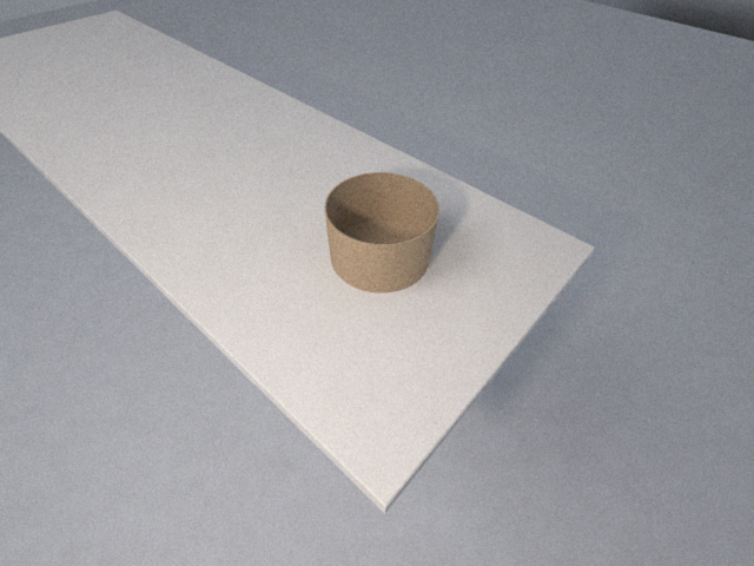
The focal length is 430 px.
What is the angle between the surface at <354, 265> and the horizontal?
about 88°
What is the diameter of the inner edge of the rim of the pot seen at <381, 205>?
about 0.164 m
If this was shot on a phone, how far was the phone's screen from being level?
about 41°
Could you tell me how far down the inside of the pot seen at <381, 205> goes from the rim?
about 0.095 m
